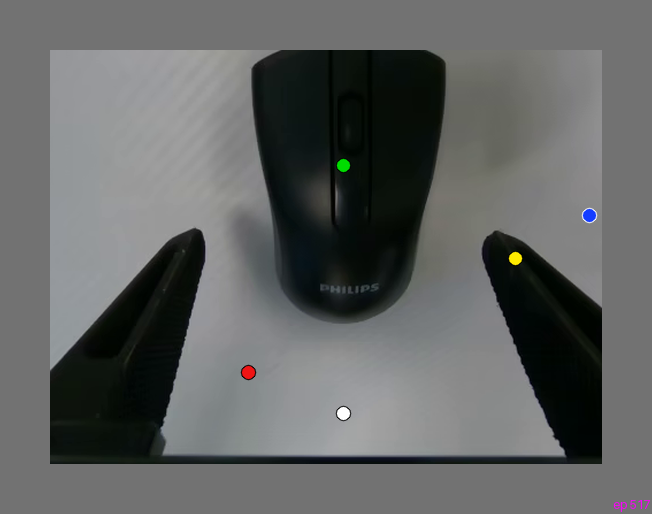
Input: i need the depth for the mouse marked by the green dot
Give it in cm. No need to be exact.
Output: 11
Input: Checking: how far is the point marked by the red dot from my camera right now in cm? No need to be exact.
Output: 20
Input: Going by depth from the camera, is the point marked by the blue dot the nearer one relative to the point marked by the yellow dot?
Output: No.
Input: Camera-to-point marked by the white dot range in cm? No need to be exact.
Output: 21
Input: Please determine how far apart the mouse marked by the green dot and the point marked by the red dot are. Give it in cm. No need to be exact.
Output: 13
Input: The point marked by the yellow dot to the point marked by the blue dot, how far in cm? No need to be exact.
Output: 8
